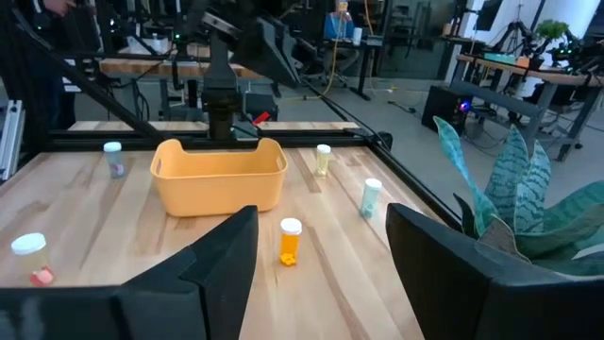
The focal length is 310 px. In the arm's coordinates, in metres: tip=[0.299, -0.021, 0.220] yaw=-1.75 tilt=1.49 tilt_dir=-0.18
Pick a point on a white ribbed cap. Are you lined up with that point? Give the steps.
White ribbed cap: at (290, 223)
Spot straight below the gripper: below the image
Offset right in the image ≈ -0.009 m
Offset up in the image ≈ 0.226 m
Image right, in the arm's axes = (cos(yaw), sin(yaw)) = (cos(-1.75), sin(-1.75)) = (-0.178, -0.984)
Image up, in the arm's axes = (-sin(yaw), cos(yaw)) = (0.984, -0.178)
Move = offset right × image right + offset up × image up = -0.009 × (-0.178, -0.984) + 0.226 × (0.984, -0.178) = (0.224, -0.031) m
Target = tip + move = (0.299, -0.021) + (0.224, -0.031) = (0.523, -0.052) m
Distance to move = √(0.224² + (-0.031)²) = 0.226 m
Lined up (within 0.02 m)? 0.226 ≥ 0.02, so no
